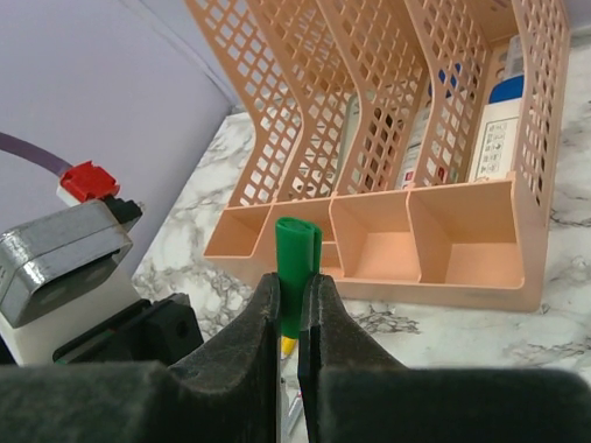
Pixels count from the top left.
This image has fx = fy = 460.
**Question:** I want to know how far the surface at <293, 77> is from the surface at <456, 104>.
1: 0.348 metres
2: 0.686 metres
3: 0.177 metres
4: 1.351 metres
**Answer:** 3

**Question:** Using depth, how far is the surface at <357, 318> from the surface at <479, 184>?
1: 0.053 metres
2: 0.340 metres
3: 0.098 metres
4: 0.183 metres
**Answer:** 4

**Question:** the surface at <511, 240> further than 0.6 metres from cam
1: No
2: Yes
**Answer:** 1

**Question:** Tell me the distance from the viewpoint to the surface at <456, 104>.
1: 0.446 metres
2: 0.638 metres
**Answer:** 1

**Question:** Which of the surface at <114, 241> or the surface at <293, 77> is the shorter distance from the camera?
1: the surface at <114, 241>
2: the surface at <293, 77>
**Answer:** 1

